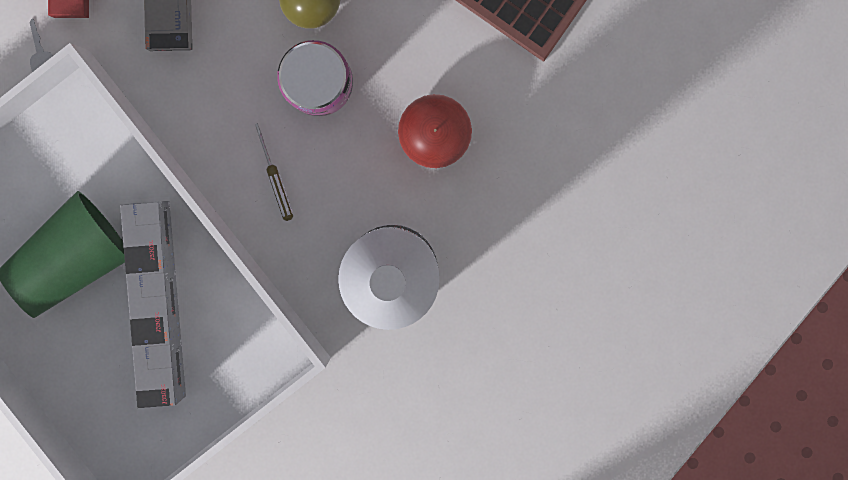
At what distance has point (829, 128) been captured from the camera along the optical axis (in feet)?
7.063

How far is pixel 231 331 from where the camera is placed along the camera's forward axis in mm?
2155

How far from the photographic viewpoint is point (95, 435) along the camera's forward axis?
215.7 cm

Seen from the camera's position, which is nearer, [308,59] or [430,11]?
[308,59]

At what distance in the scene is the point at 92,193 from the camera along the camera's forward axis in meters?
2.152

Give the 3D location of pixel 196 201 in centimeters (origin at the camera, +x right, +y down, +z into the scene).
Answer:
(-21.1, -3.6, 205.1)

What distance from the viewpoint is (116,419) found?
2.157 meters

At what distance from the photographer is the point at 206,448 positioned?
83.07 inches

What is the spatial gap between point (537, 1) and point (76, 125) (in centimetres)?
46.3

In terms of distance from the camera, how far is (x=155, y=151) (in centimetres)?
203.6

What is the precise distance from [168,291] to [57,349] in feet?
0.489

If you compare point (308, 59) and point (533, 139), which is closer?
point (308, 59)

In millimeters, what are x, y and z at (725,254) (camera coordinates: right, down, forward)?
(294, 14, 2156)

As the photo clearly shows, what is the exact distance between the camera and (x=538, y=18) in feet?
7.009

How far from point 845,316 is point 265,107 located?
1025mm

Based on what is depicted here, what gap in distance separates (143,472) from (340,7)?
492mm

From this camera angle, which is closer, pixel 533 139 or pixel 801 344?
pixel 533 139
